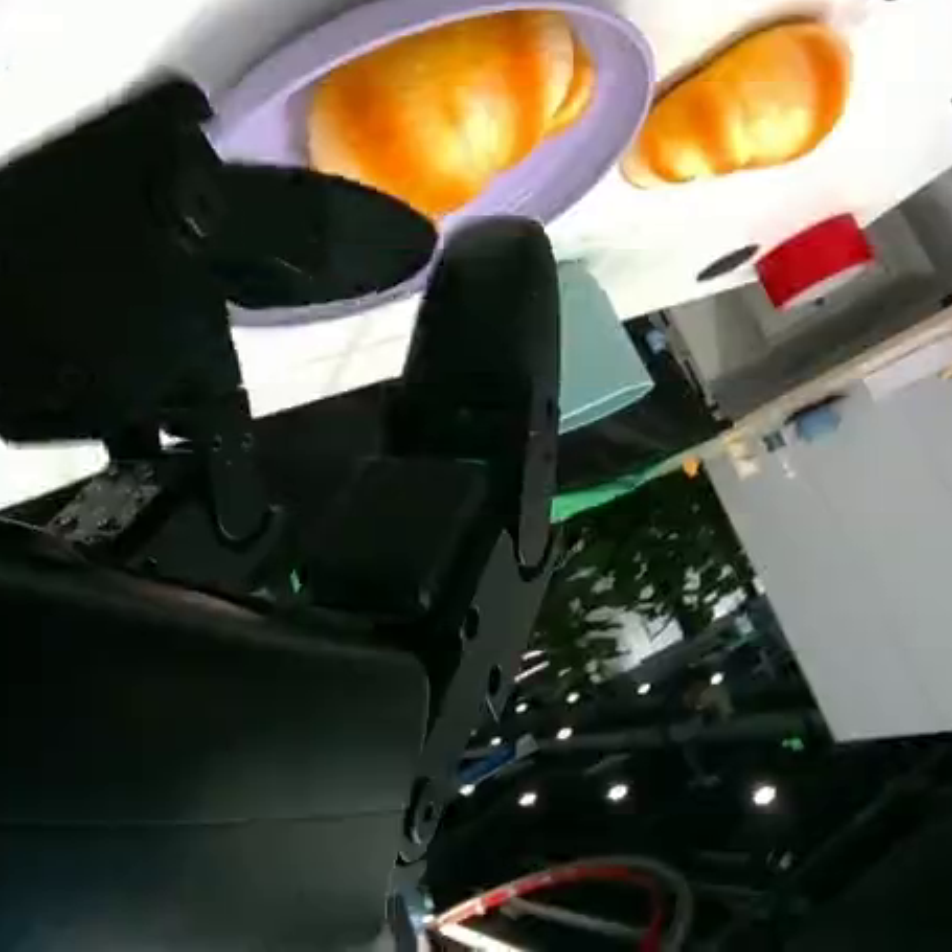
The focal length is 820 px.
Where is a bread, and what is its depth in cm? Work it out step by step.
Pixel: (762, 105)
Edge pixels: (710, 61), (762, 165)
Size in pixels = √((762 − 710)² + (165 − 61)²) = 116 px
Real size ≈ 5.3 cm
Distance = focal length × real size / size in pixels = 820 × 5.3 / 116 = 37.5 cm
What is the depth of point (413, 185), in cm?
25.1
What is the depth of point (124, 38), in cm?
21.1
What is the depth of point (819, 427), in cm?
232.6
